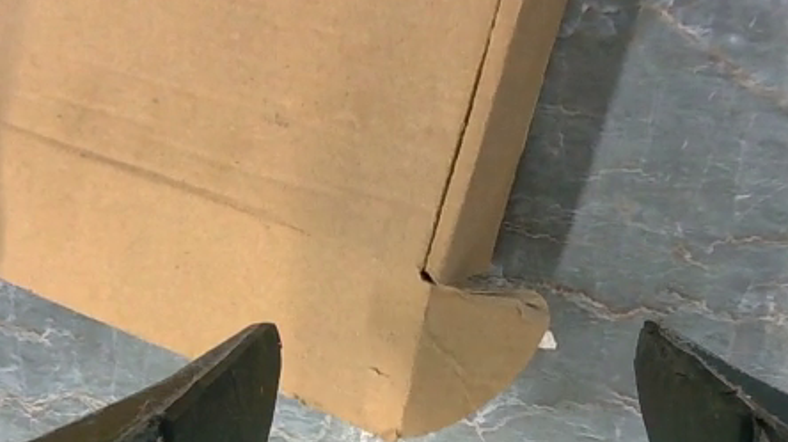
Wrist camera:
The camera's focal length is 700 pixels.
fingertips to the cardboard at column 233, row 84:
93 millimetres
